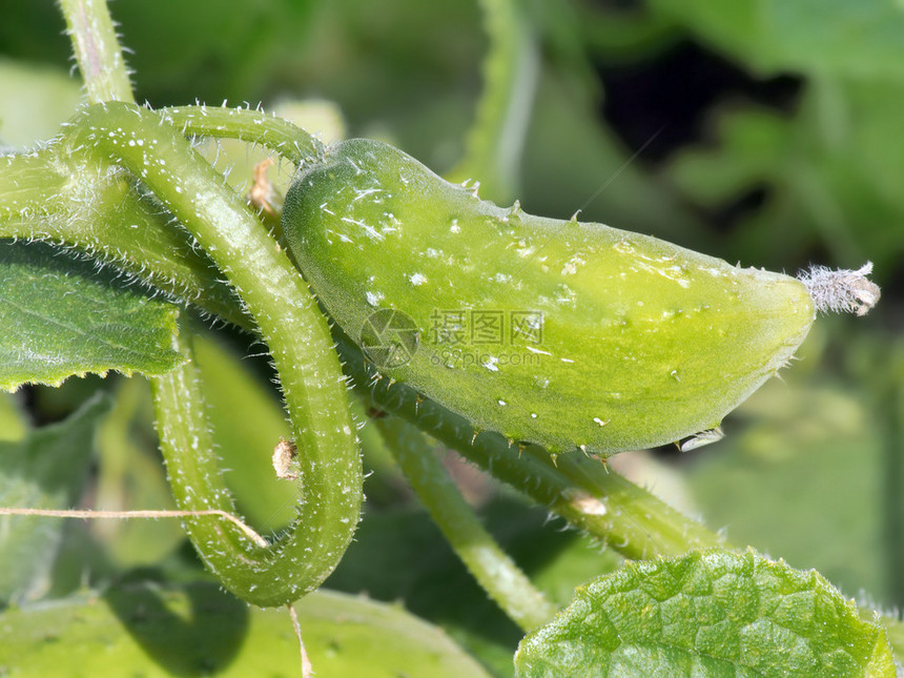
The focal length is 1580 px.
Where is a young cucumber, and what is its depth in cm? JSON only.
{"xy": [535, 308], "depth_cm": 16.5}
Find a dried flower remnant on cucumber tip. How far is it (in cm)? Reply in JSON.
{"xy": [841, 289], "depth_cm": 17.2}
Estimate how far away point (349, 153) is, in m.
0.175
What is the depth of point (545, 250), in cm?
16.7
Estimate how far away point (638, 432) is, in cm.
17.1
